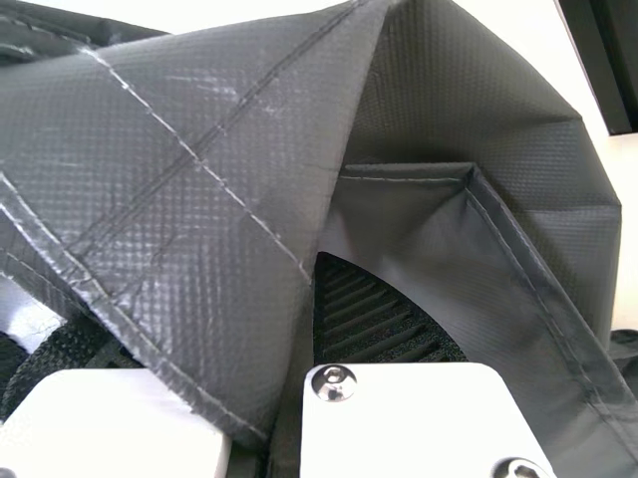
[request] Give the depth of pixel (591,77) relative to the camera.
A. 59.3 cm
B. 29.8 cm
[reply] B
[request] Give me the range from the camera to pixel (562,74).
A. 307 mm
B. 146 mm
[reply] A
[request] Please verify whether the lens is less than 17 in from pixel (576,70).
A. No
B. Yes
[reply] B
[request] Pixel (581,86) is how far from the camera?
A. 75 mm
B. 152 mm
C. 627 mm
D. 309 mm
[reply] D
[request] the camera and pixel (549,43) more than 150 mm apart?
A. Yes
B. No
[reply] A
